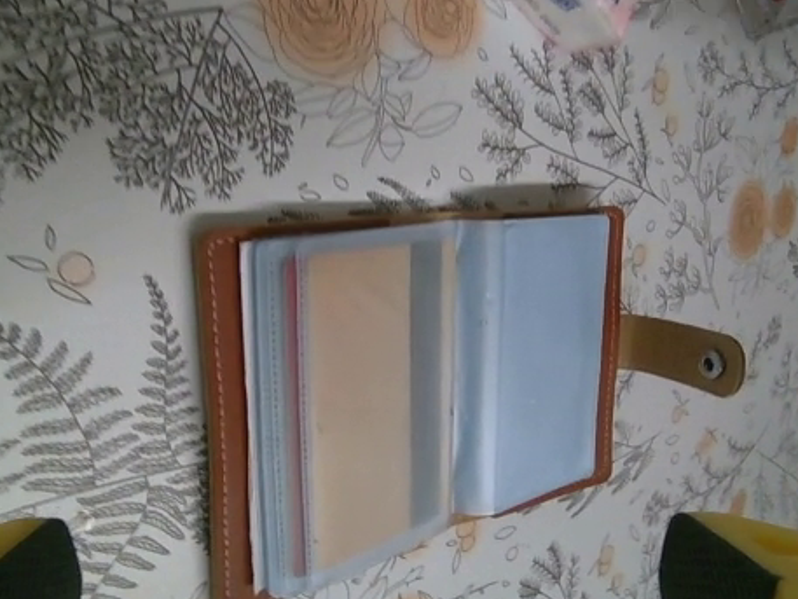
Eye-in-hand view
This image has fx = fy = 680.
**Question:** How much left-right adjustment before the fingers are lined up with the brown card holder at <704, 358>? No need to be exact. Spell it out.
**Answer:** right by one hundred seventeen millimetres

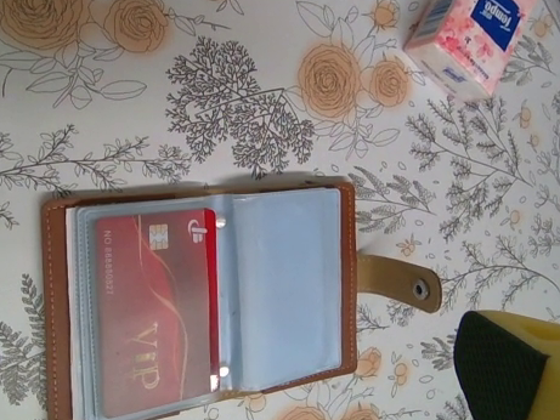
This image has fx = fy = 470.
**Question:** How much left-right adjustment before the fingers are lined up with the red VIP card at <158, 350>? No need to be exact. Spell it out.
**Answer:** left by twenty-seven millimetres

